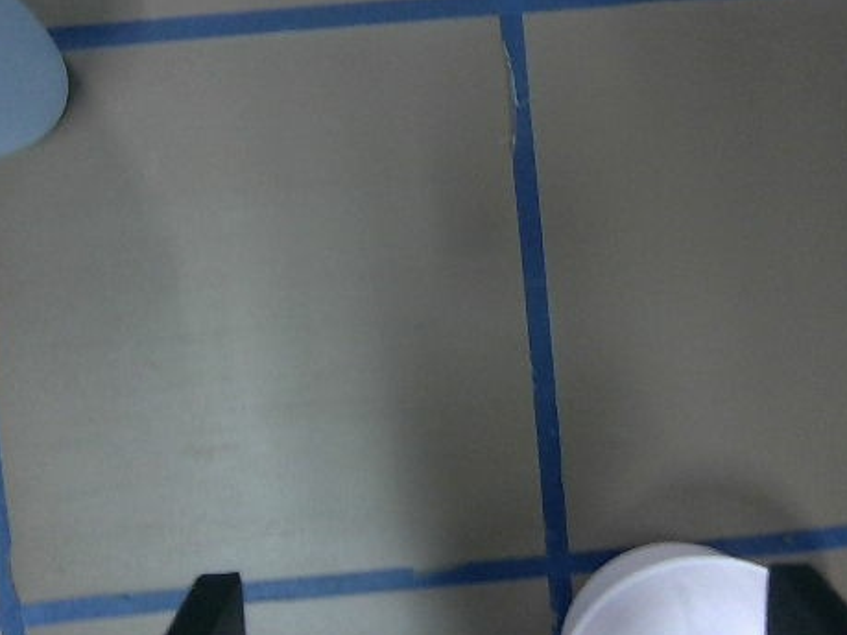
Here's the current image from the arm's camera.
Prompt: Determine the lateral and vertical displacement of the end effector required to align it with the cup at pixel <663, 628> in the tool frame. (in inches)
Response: right by 3.4, down by 4.7

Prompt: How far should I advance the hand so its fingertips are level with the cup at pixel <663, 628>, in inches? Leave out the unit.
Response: 8.1

